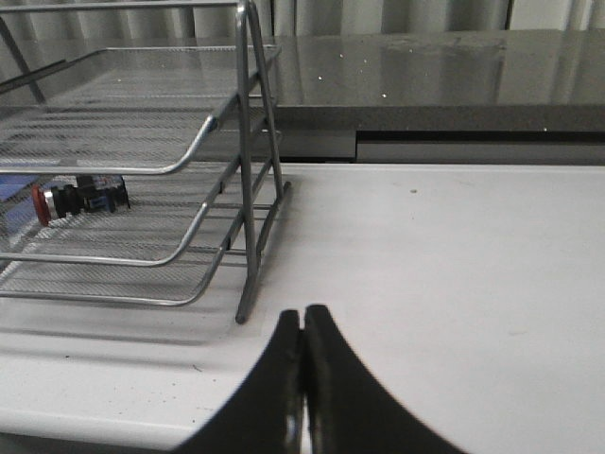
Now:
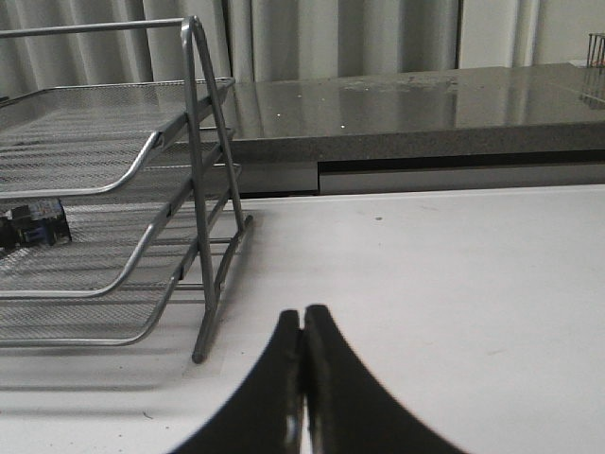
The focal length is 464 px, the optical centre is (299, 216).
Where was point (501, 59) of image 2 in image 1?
[556, 19]
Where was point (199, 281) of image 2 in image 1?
[243, 247]
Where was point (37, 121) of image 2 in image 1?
[91, 84]
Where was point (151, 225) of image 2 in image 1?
[205, 203]
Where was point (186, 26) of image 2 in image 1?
[242, 7]
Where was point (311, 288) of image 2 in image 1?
[344, 259]
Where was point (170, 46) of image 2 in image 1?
out of view
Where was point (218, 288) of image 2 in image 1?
[259, 255]
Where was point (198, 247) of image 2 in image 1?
[243, 218]
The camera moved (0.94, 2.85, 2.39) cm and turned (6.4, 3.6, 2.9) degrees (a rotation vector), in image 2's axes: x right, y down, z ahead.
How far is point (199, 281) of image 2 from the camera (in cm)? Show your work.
In image 1: (243, 247)
Lens distortion: small
Without the rotation = (243, 247) rotated by (-6.4, -3.6, -2.9) degrees = (215, 304)
Parallax in y = 304 - 281 = 23 px
Pixels from centre = 304 - 216 = 88 px
Depth = (focal length × move down - pixels from centre × move ahead) / parallax = (464 × 2.85 - 88 × 2.39) / 23 = (1322.4 - 210.32) / 23 = 1112.08 / 23 = 48.4 cm
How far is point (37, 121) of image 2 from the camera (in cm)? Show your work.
In image 1: (91, 84)
Lens distortion: small
Without the rotation = (91, 84) rotated by (-6.4, -3.6, -2.9) degrees = (55, 147)
Parallax in y = 147 - 121 = 26 px
Pixels from centre = 147 - 216 = -69 px
Depth = (focal length × move down - pixels from centre × move ahead) / parallax = (464 × 2.85 - (-69) × 2.39) / 26 = (1322.4 - (-164.91)) / 26 = 1487.31 / 26 = 57.2 cm
